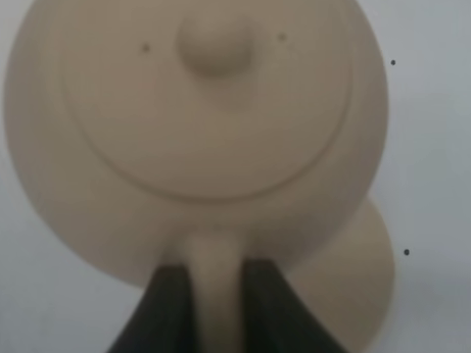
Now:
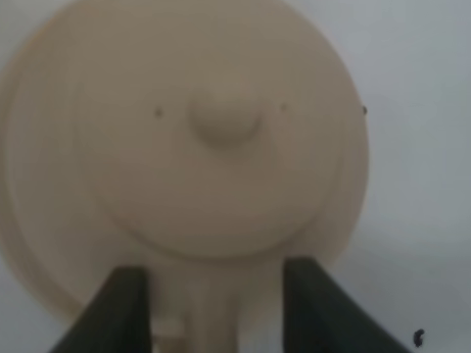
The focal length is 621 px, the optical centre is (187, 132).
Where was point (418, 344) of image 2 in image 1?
out of view
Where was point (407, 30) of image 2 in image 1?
[443, 204]
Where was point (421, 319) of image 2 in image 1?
out of view
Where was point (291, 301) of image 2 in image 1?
on the gripper
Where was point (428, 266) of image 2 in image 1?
out of view
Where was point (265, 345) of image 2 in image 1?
on the gripper
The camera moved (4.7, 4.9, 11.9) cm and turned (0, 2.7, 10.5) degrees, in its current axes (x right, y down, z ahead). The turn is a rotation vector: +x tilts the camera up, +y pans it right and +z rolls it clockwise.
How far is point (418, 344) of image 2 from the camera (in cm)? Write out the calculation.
Same point in image 1: out of view, so can't triangulate
Estimated depth: about 19.7 cm
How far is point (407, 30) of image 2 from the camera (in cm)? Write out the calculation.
Same point in image 1: (443, 204)
Lens distortion: small
With the camera's turn undone = (443, 204) rotated by (0, -2.7, -10.5) degrees = (418, 158)
Shift in y = 158 - 30 = 128 px
Pixels from centre = 158 - 132 = 26 px
Depth = (focal length * move down - pixels from centre * move ahead) / shift = (621 * 4.9 - 26 * 11.9) / 128 = (3042.9 - 309.4) / 128 = 2733.5 / 128 = 21.4 cm
